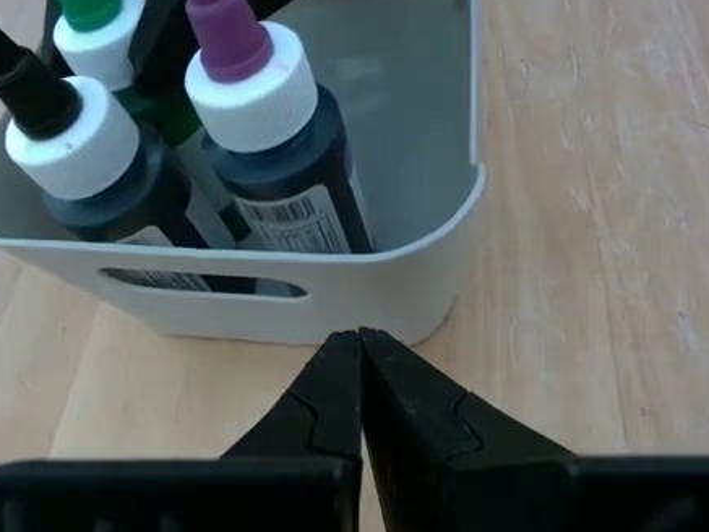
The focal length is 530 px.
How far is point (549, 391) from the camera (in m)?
0.158
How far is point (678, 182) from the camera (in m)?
0.180
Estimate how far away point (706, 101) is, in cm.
19.2
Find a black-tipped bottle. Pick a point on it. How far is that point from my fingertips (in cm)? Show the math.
Where the fingertips would meet: at (353, 343), depth ≈ 11.0 cm
Black-tipped bottle: at (122, 195), depth ≈ 12.9 cm
Forward = object depth - fingertip depth = 12.9 - 11.0 = 1.9 cm
Right of the fingertips ≈ -5.5 cm
Down from the fingertips ≈ -3.3 cm
Distance = √(forward² + right² + down²) = √(1.9² + (-5.5)² + (-3.3)²) = 6.7 cm
